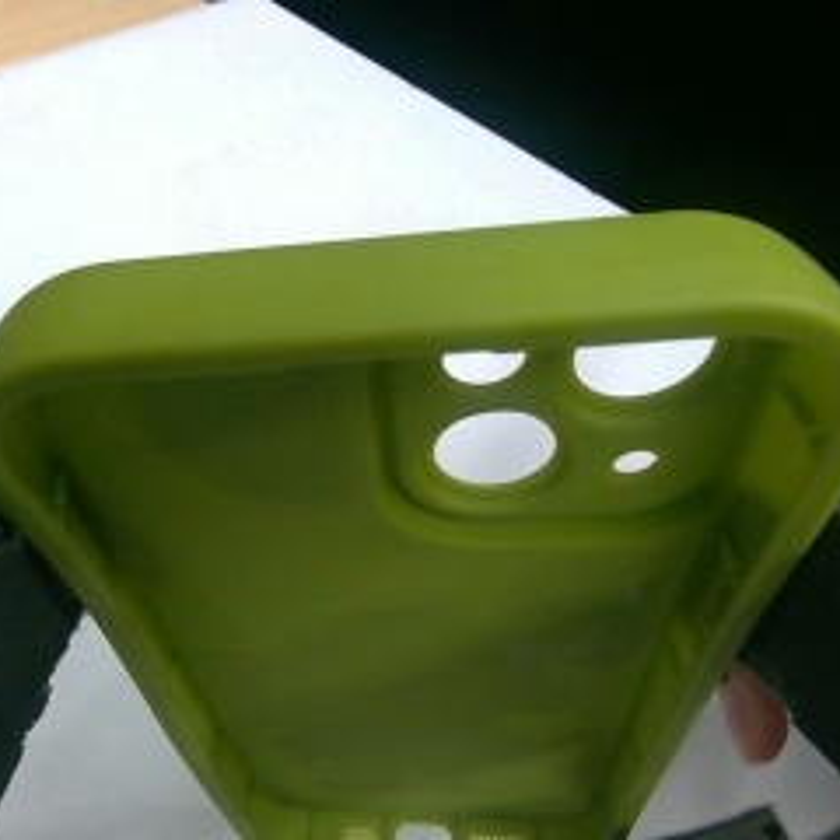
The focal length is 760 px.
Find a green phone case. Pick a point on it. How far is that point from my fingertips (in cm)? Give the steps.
Where the fingertips would meet: pixel (390, 470), depth ≈ 11.4 cm
Green phone case: pixel (425, 526), depth ≈ 8.1 cm
Ahead = object depth - fingertip depth = 8.1 - 11.4 = -3.3 cm
Right of the fingertips ≈ 0.1 cm
Down from the fingertips ≈ 0.4 cm
Distance = sqrt(ahead^2 + right^2 + down^2) = sqrt((-3.3)^2 + 0.1^2 + 0.4^2) = 3.3 cm
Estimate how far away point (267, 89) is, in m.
0.40
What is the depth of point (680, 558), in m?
0.08
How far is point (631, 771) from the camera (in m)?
0.10
